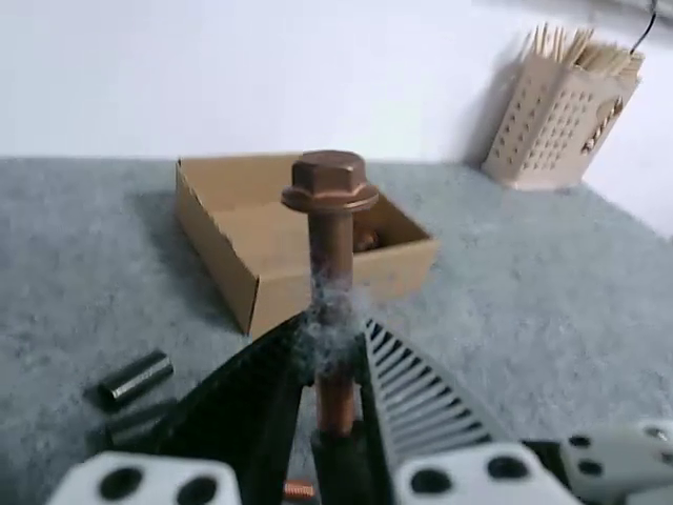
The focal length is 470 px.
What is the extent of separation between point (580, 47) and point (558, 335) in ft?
1.329

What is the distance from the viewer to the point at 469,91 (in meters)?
0.612

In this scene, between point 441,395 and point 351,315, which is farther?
point 351,315

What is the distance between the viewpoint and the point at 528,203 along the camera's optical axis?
1.997 feet

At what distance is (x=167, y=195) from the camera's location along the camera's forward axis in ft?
1.366

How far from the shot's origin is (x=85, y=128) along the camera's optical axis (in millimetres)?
424

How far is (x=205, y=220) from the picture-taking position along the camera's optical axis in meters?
0.324

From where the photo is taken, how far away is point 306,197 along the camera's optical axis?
0.111 metres

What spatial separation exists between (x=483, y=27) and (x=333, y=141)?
0.725 feet

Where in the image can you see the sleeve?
(342, 467)

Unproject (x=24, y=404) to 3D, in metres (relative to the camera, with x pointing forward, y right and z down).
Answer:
(0.230, -0.151, 0.073)

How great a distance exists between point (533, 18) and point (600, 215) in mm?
268

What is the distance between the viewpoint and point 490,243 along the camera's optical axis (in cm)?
49.2

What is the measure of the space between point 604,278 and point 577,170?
268 millimetres

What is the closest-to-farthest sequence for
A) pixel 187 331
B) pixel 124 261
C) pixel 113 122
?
pixel 187 331 < pixel 124 261 < pixel 113 122

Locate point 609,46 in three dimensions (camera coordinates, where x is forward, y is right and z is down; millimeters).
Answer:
(603, 348, -263)

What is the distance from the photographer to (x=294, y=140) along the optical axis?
1.749 feet

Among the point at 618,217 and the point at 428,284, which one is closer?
the point at 428,284
